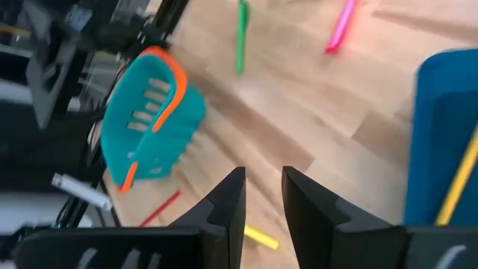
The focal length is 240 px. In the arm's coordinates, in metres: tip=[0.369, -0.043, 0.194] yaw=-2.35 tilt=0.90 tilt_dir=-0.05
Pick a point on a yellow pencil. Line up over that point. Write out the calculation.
Yellow pencil: pixel (452, 195)
Going straight down, the gripper lands at: (376, 190)
Offset right in the image: about 0.062 m
Offset up in the image: about -0.006 m
Image right, in the arm's axes = (cos(yaw), sin(yaw)) = (cos(-2.35), sin(-2.35)) = (-0.703, -0.711)
Image up, in the arm's axes = (-sin(yaw), cos(yaw)) = (0.711, -0.703)
Move = offset right * image right + offset up * image up = 0.062 * (-0.703, -0.711) + (-0.006) * (0.711, -0.703) = (-0.048, -0.040) m
Target = tip + move = (0.369, -0.043) + (-0.048, -0.040) = (0.321, -0.083) m
Distance to move = sqrt((-0.048)^2 + (-0.040)^2) = 0.062 m
Lined up before the move (within 0.02 m)? 0.062 >= 0.02, so no
